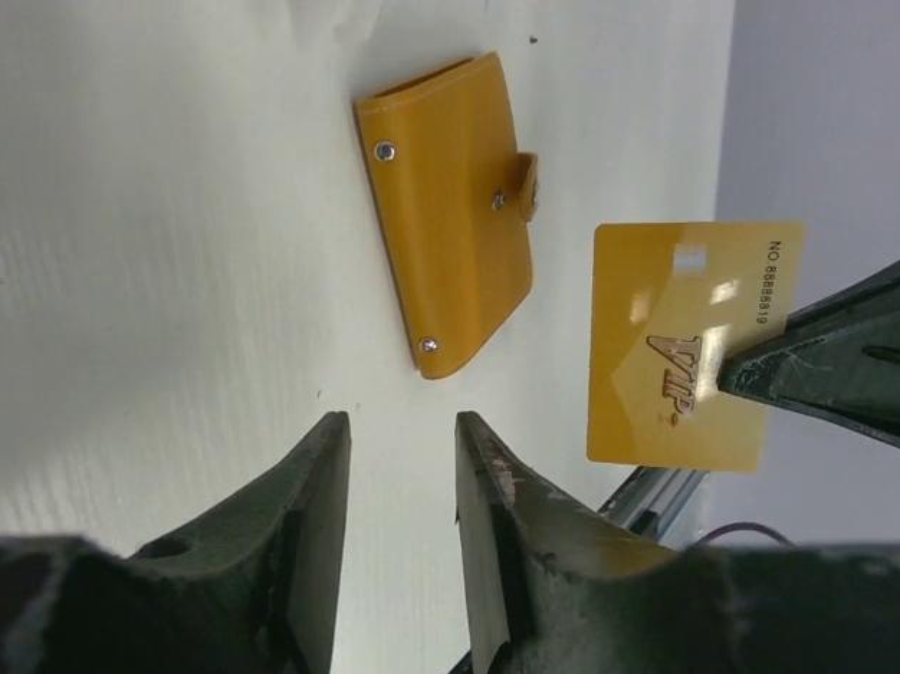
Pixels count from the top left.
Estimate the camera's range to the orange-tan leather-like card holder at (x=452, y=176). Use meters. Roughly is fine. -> 0.22 m.
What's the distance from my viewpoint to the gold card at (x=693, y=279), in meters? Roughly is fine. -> 0.18 m.
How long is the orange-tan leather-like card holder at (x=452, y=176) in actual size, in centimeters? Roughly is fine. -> 10 cm.
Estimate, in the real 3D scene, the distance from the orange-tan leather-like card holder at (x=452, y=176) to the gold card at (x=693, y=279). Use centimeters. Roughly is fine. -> 9 cm.
